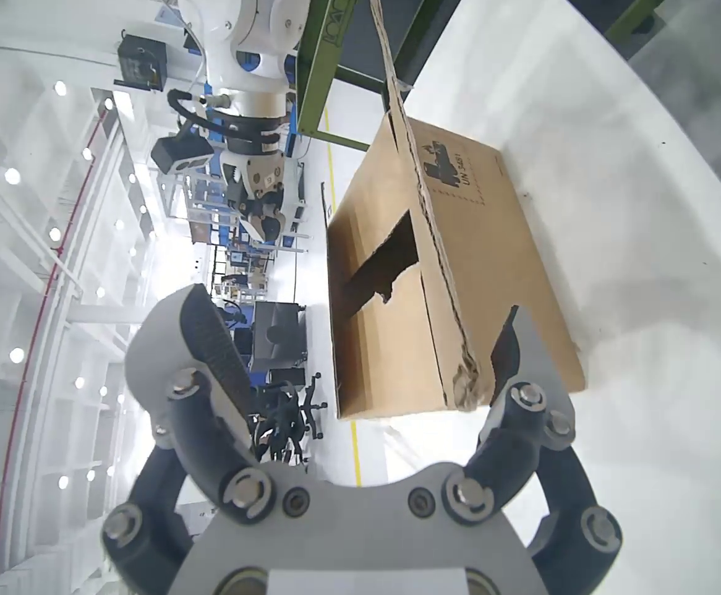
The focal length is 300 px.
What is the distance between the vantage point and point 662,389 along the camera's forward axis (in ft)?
0.71

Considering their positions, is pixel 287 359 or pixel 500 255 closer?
pixel 500 255

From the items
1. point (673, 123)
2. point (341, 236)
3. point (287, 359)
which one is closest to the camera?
point (673, 123)

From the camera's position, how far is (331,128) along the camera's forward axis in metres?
3.65

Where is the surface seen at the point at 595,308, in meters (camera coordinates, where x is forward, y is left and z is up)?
(0.267, -0.220, -0.010)

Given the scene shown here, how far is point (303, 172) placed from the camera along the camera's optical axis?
4980 mm

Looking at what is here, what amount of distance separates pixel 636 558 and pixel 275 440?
12.180 ft

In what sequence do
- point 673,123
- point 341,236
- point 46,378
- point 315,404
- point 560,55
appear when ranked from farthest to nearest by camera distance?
point 46,378
point 315,404
point 341,236
point 560,55
point 673,123

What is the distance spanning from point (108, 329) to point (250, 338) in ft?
18.40

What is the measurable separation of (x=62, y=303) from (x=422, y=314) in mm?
8060

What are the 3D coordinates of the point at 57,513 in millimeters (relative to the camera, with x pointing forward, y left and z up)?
(5801, 6595, -4702)

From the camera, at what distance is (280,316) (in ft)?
12.75

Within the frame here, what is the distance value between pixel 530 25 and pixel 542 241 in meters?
0.27

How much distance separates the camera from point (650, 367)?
225 mm

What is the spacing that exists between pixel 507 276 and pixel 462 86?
1.134 feet

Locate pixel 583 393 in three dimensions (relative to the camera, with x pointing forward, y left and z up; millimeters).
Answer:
(275, -215, -92)

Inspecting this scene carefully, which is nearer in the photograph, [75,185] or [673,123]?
[673,123]

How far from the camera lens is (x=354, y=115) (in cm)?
291.1

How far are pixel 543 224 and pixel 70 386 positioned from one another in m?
9.06

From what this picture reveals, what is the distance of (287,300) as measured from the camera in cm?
518.0

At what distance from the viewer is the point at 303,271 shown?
4325mm

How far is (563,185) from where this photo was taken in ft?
0.97

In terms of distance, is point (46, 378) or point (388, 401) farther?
point (46, 378)
